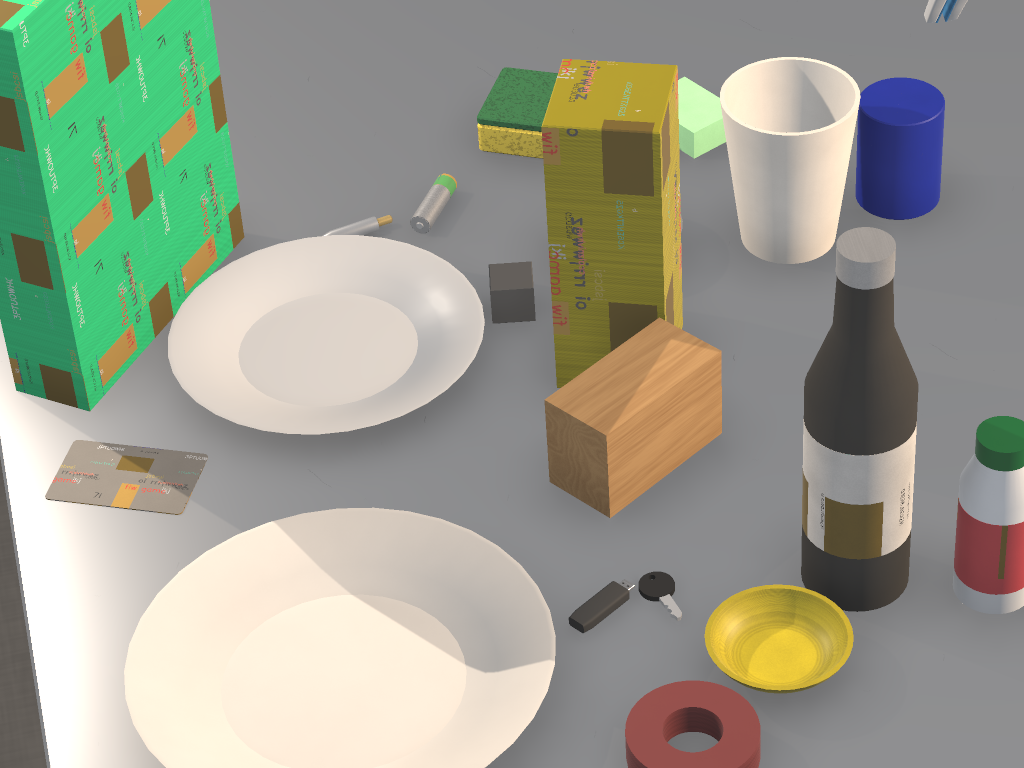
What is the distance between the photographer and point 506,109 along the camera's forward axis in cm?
185.1

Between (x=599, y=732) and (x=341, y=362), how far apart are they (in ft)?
1.148

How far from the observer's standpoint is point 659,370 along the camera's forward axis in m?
1.575

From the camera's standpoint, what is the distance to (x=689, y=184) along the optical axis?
1.822m

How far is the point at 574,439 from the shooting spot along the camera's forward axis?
1559mm

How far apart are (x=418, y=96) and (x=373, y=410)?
1.169 ft

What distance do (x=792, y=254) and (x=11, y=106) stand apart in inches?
20.13

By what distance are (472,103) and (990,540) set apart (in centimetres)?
60.0

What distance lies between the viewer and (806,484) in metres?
1.473

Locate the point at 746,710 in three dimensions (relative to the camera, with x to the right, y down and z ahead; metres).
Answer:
(0.123, 0.171, 1.427)

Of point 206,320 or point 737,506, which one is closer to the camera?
point 737,506

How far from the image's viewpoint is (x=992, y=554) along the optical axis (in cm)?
147.0

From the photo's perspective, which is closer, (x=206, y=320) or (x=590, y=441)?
(x=590, y=441)

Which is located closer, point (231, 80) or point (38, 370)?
point (38, 370)

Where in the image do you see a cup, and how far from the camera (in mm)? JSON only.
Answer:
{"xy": [789, 167], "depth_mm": 1689}

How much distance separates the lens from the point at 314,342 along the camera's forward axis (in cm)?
170.8

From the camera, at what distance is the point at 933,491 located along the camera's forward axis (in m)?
1.577

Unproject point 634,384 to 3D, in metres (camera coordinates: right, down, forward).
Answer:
(0.070, 0.000, 1.567)

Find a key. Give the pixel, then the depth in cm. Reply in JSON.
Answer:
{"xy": [660, 591], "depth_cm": 152.1}
